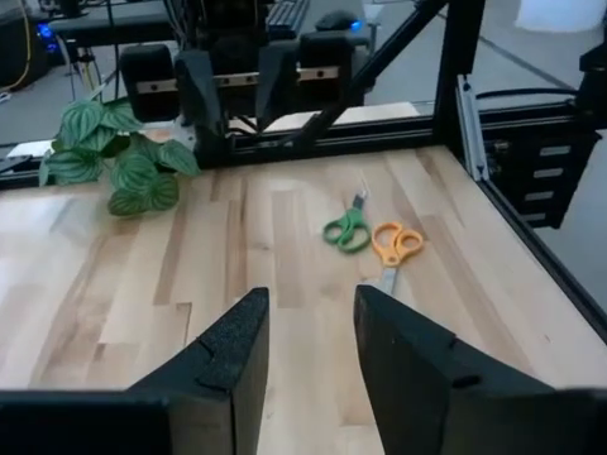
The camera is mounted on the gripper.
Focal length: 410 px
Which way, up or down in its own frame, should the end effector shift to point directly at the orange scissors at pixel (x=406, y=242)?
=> down
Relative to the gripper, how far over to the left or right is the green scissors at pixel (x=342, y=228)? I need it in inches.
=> 2.8 inches right
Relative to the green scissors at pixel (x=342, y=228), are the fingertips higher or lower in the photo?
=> lower
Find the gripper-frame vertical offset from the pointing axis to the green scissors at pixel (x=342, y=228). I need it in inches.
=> 4.3 inches down
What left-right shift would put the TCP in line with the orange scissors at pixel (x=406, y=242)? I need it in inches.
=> 5.4 inches right
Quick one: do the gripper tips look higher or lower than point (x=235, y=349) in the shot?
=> higher
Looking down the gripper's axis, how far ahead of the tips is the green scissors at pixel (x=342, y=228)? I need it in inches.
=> roughly 14.6 inches
